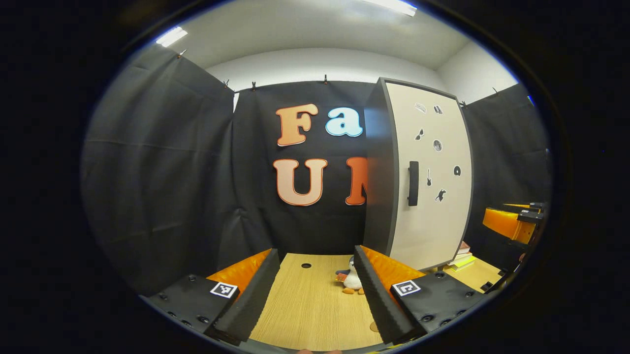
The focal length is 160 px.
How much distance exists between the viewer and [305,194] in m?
0.950

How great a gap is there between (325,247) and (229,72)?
6.456 feet

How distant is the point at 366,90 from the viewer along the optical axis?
3.211 feet

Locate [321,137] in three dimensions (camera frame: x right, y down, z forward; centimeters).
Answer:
(4.8, -29.4, 95.9)

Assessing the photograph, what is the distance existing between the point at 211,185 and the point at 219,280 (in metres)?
0.853

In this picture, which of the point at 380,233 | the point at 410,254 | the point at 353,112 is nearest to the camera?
the point at 410,254

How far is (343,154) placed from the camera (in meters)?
0.925

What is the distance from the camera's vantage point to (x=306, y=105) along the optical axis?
0.987 meters

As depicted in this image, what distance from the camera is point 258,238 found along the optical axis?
3.139 feet

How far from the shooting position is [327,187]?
36.60 inches

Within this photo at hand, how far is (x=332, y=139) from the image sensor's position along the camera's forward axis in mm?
948

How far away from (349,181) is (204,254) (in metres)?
0.965

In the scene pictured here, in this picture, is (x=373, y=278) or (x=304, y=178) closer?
(x=373, y=278)

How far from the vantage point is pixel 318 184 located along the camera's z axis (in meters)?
0.941

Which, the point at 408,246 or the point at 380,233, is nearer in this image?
the point at 408,246

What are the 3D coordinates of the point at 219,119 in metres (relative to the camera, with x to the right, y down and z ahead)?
(-0.626, -0.448, 0.839)

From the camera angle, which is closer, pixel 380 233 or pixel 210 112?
pixel 380 233

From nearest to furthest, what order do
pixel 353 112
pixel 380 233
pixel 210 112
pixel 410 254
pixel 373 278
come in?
pixel 373 278, pixel 410 254, pixel 380 233, pixel 210 112, pixel 353 112

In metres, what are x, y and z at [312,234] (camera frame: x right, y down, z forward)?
(-0.008, 0.401, 0.947)

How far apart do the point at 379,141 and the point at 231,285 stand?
2.014 feet

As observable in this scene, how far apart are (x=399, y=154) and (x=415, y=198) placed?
15.4 centimetres

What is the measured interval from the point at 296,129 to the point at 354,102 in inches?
18.67

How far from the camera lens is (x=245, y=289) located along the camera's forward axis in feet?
0.225
